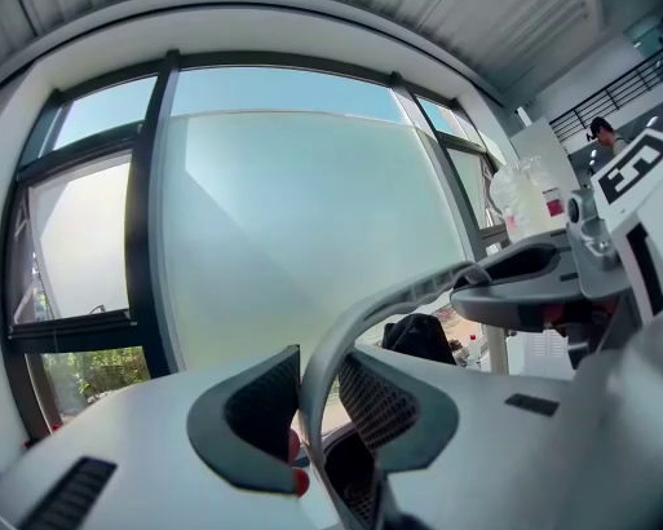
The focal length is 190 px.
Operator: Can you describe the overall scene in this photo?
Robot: A wide-angle view shows a pale gripper with dark, textured fingertips around a curved grey object in a bright indoor space. Large dark-framed windows, mostly frosted or covered in pale panels, fill the background. At the upper right, a person in a dark cap is near a black railing.
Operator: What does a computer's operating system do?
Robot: It manages the computer's hardware and lets other programs run on it.
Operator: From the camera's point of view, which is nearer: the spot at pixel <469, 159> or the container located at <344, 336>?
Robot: the container located at <344, 336>
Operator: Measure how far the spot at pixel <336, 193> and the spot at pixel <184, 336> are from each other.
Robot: about 859 millimetres
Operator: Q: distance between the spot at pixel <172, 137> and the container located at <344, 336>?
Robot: about 1082 millimetres
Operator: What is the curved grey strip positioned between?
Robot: The gripper's two dark fingertips
